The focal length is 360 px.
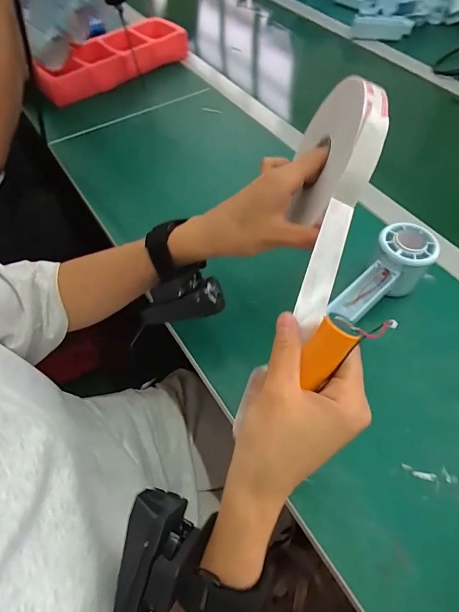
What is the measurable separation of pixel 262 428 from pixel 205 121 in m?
0.555

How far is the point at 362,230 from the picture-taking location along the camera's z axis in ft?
1.606

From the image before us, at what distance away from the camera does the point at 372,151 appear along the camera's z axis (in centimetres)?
23.8

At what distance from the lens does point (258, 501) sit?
19.3 cm

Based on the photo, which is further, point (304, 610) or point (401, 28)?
point (401, 28)

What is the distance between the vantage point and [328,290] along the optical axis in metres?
0.250

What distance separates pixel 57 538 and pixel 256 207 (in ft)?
0.838

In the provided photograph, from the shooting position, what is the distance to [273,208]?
27.1 cm

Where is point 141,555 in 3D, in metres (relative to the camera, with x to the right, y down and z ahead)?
(-0.051, 0.143, 0.204)

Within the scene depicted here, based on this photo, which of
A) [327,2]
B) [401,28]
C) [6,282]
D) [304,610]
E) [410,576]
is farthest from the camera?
[327,2]

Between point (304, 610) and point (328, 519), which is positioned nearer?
point (328, 519)

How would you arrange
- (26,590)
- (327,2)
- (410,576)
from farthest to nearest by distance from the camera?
(327,2) > (410,576) > (26,590)

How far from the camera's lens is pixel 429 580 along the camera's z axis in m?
0.258

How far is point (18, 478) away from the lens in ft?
0.718

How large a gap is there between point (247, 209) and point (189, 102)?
44.6cm

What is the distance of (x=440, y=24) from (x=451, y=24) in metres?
0.026

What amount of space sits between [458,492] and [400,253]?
0.211 metres

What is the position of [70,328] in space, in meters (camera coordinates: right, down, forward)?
(-0.172, 0.024, 0.387)

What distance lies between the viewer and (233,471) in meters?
0.198

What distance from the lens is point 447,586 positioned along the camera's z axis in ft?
0.841

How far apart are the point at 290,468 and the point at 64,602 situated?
14.5 centimetres

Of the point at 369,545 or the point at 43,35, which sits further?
the point at 43,35

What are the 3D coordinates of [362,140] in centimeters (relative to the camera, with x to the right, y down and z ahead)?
(8.8, -10.9, 23.6)
